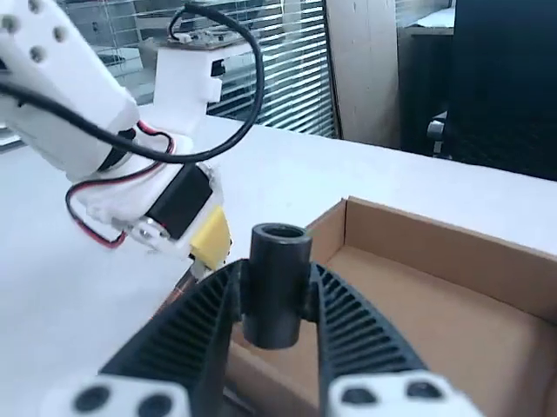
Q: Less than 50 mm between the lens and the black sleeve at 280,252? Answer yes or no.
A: No.
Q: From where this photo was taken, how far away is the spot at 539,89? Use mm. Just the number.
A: 601
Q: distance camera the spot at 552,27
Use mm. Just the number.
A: 542
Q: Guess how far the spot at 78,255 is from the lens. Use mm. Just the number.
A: 366
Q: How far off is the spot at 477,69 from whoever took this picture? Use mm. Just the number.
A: 654
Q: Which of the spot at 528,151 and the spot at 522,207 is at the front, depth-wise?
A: spot at 522,207
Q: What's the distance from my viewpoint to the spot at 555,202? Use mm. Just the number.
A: 359
